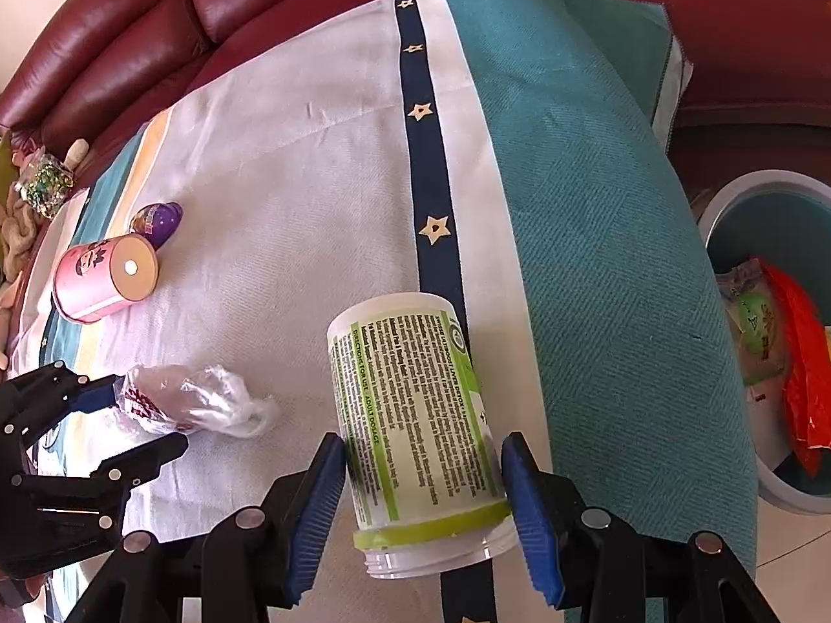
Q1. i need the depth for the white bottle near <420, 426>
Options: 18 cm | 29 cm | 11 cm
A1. 11 cm

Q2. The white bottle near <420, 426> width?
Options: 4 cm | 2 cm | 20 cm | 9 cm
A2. 4 cm

